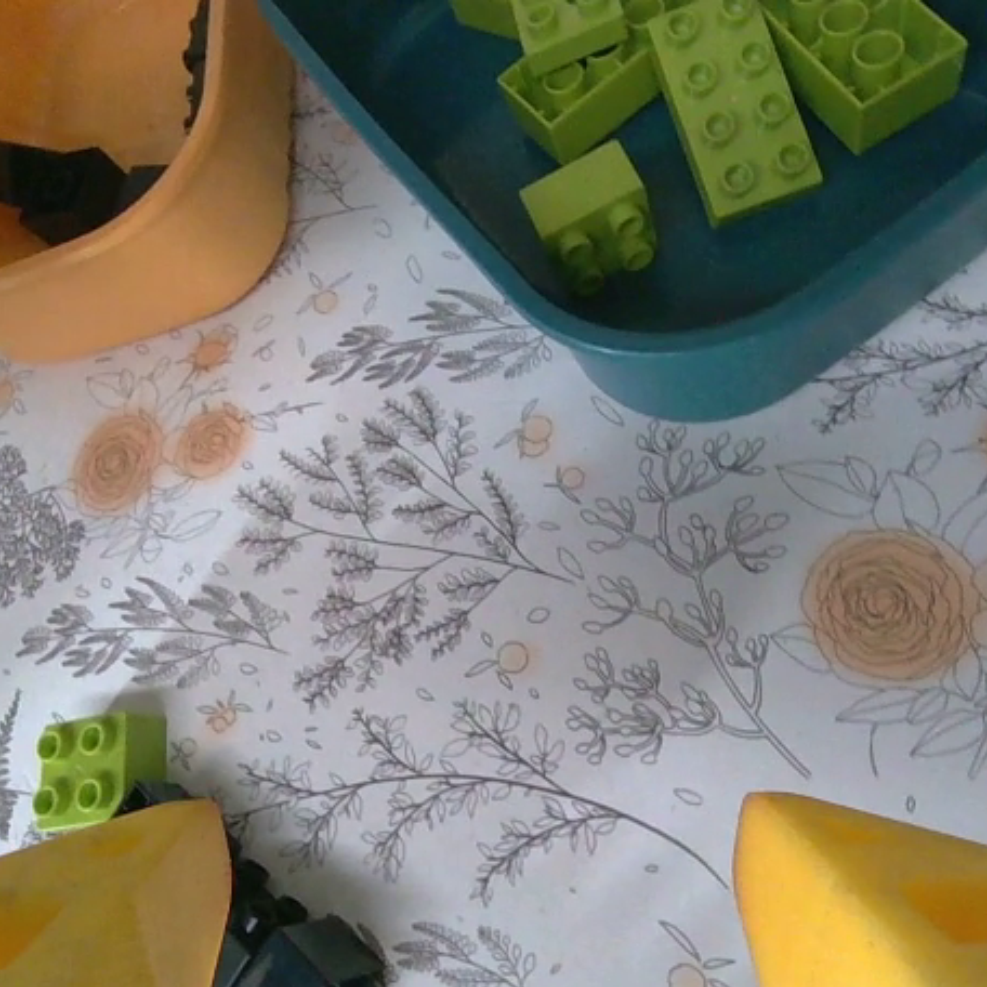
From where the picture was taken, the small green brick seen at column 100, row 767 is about twenty-five centimetres away.
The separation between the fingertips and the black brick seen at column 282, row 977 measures thirteen centimetres.
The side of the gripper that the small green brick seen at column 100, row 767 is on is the left.
